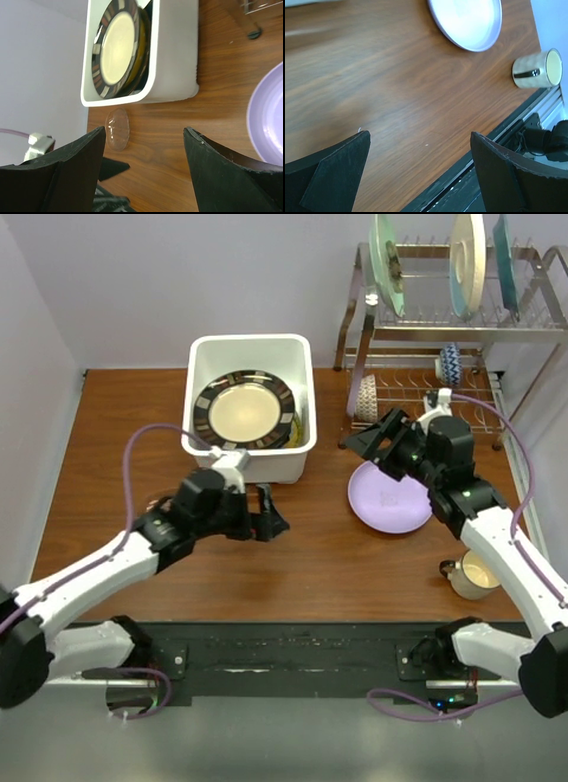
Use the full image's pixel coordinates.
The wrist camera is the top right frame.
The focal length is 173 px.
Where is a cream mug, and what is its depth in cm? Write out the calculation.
Location: (537, 68)
Edge pixels: (533, 54), (542, 87)
Span in the image = sqrt((542 - 533)^2 + (87 - 54)^2) = 34 px
Physical span: about 8.4 cm
Distance = focal length * physical span / span in the image = 173 * 8.4 / 34 = 42.7 cm
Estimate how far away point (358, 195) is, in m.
0.246
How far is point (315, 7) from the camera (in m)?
0.218
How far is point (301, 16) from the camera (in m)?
0.211
